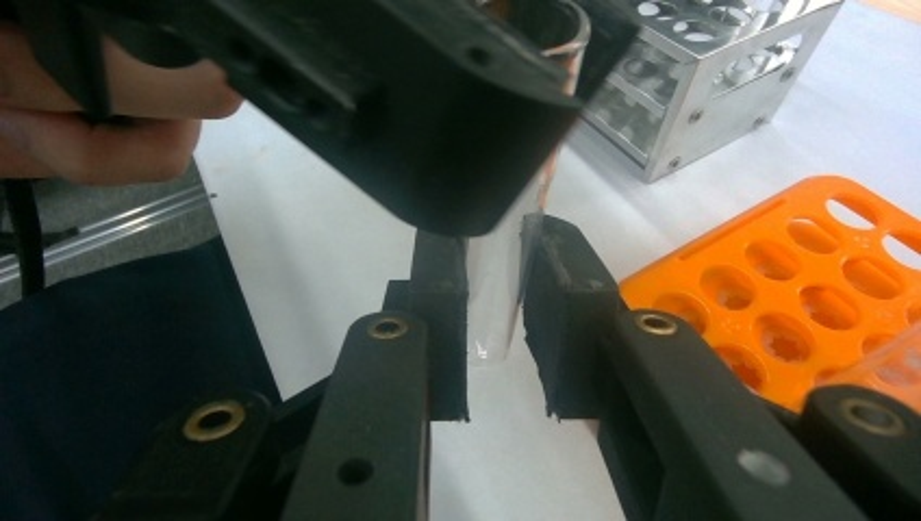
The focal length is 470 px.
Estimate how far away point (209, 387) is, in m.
0.238
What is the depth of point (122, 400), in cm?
23.7
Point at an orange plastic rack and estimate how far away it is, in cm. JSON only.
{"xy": [793, 285], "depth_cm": 16.0}
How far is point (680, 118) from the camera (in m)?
0.228
